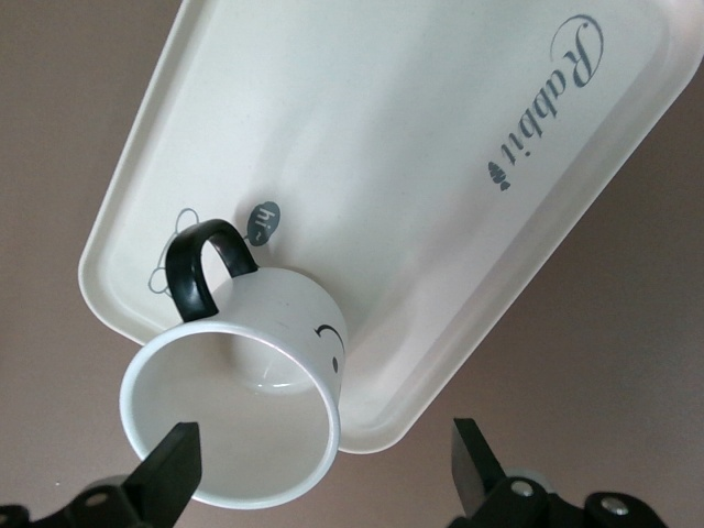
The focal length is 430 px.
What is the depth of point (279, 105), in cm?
22.1
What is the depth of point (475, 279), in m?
0.24
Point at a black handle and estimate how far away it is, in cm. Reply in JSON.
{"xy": [191, 296], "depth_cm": 17.4}
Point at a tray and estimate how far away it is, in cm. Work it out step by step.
Position in the image: (404, 153)
Edge pixels: (167, 41), (557, 244)
Span in pixels = √((557 - 167)² + (244 - 41)²) = 440 px
Real span ≈ 23.0 cm
Depth = focal length × real span / span in pixels = 430 × 23.0 / 440 = 22.5 cm
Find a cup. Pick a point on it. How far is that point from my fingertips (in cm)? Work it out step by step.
Where the fingertips would meet: pixel (328, 430), depth ≈ 16.4 cm
Cup: pixel (250, 367), depth ≈ 26.7 cm
Ahead = object depth - fingertip depth = 26.7 - 16.4 = 10.3 cm
Right of the fingertips ≈ -5.6 cm
Down from the fingertips ≈ 0.0 cm
Straight-line distance = √(ahead² + right² + down²) = √(10.3² + (-5.6)² + 0.0²) = 11.7 cm
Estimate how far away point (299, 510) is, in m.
0.31
